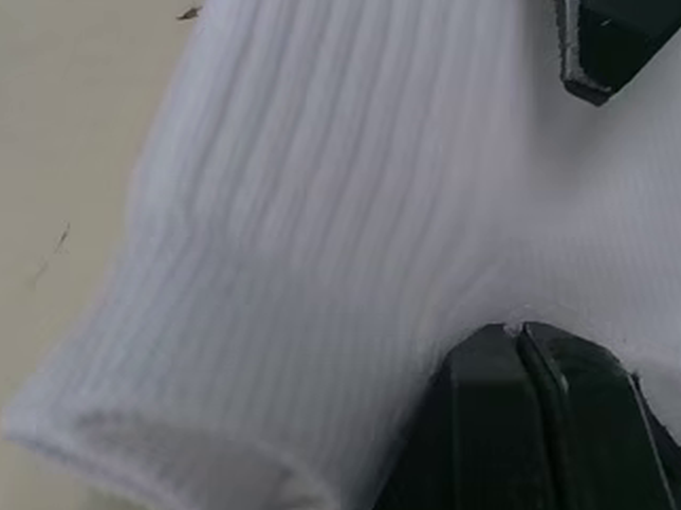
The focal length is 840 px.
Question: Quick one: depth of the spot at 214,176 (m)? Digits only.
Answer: 0.085

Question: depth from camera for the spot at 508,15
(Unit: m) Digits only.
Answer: 0.097

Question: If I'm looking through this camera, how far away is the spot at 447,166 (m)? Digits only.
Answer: 0.093

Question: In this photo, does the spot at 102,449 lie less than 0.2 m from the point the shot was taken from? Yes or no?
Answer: Yes.

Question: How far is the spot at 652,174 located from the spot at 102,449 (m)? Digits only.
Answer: 0.069

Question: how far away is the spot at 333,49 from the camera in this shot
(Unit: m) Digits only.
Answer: 0.089

